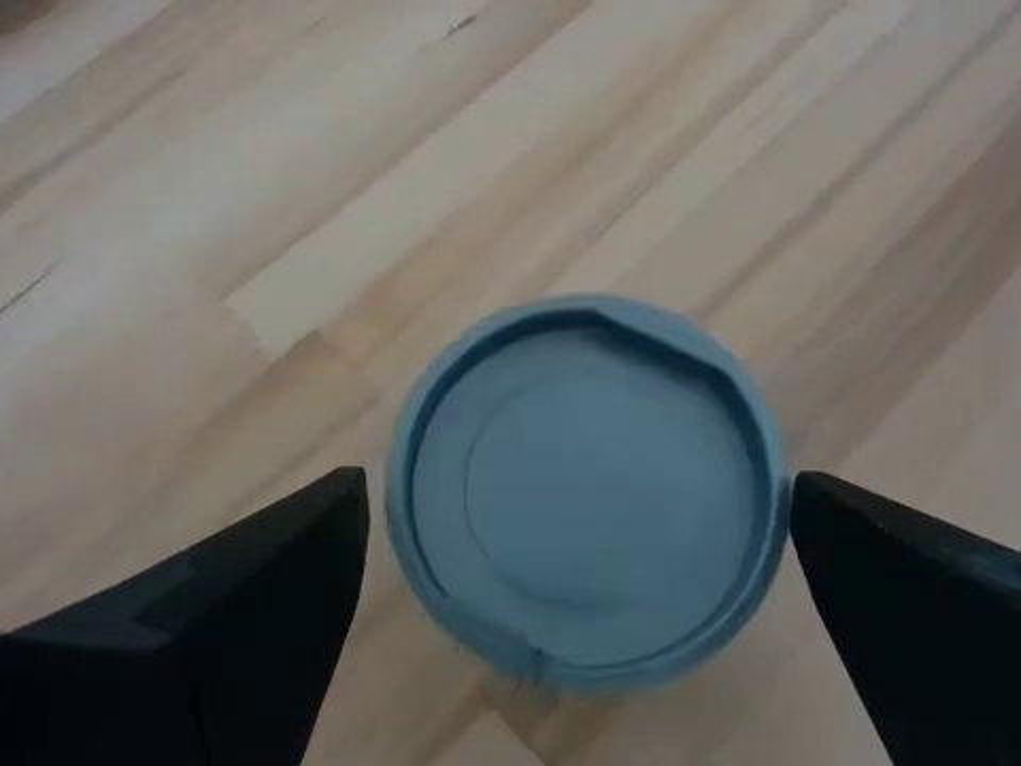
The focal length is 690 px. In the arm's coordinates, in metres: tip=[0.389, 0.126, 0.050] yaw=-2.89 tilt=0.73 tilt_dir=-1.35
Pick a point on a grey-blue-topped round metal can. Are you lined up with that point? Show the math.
Grey-blue-topped round metal can: at (588, 490)
Going straight down, the gripper lands at: (596, 512)
Gap right in the image ≈ -0.001 m
Gap up in the image ≈ 0.003 m
Image right, in the arm's axes = (cos(yaw), sin(yaw)) = (cos(-2.89), sin(-2.89)) = (-0.969, -0.249)
Image up, in the arm's axes = (-sin(yaw), cos(yaw)) = (0.249, -0.969)
Move = gap right × image right + gap up × image up = -0.001 × (-0.969, -0.249) + 0.003 × (0.249, -0.969) = (0.002, -0.003) m
New position = tip + move = (0.389, 0.126) + (0.002, -0.003) = (0.391, 0.123) m
Length of the move = √(0.002² + (-0.003)²) = 0.004 m
Lined up (within 0.02 m)? 0.004 < 0.02, so yes
